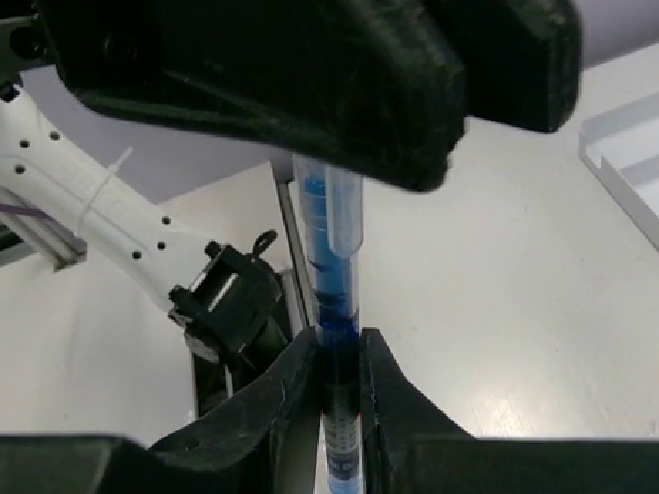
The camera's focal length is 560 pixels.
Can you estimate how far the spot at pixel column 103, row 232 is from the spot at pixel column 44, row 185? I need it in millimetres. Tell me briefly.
Looks like 52 mm.
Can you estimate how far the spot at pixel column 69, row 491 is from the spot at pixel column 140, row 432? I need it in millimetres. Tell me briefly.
Looks like 579 mm.
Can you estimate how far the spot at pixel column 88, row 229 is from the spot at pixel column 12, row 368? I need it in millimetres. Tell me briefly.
Looks like 342 mm.
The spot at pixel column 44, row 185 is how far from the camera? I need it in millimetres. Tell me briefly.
Maybe 424 mm.
